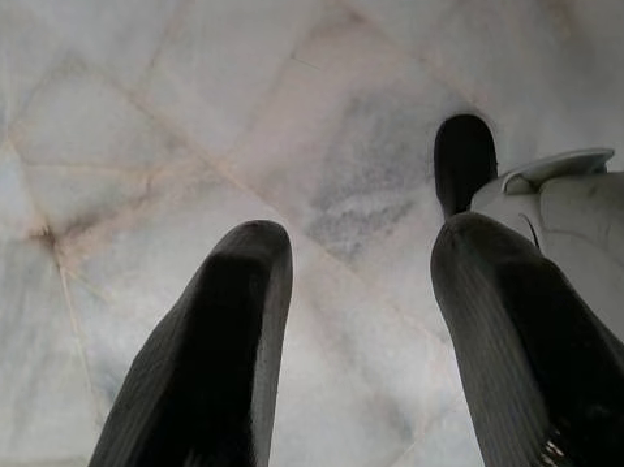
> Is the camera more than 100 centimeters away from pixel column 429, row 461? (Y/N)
N
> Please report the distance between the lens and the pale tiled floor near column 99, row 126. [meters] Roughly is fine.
0.67 meters, roughly.
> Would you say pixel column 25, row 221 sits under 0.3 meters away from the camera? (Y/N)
N
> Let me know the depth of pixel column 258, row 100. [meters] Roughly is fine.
Its depth is about 0.65 meters.
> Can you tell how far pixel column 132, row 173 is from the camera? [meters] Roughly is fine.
0.68 meters from the camera.
